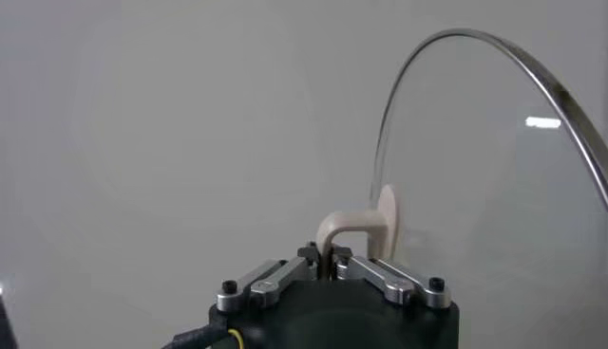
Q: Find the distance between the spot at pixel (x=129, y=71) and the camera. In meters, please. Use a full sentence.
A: Seen from the camera, the spot at pixel (x=129, y=71) lies at a depth of 0.620 meters.
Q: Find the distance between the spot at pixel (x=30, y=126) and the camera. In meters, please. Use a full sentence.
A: Seen from the camera, the spot at pixel (x=30, y=126) lies at a depth of 0.691 meters.
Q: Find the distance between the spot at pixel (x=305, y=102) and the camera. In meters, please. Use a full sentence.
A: Seen from the camera, the spot at pixel (x=305, y=102) lies at a depth of 0.551 meters.
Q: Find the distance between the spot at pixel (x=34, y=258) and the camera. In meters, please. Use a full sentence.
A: Seen from the camera, the spot at pixel (x=34, y=258) lies at a depth of 0.760 meters.
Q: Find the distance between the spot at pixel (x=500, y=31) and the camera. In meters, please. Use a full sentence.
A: Seen from the camera, the spot at pixel (x=500, y=31) lies at a depth of 0.459 meters.
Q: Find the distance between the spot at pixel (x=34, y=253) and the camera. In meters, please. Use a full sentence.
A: Seen from the camera, the spot at pixel (x=34, y=253) lies at a depth of 0.756 meters.
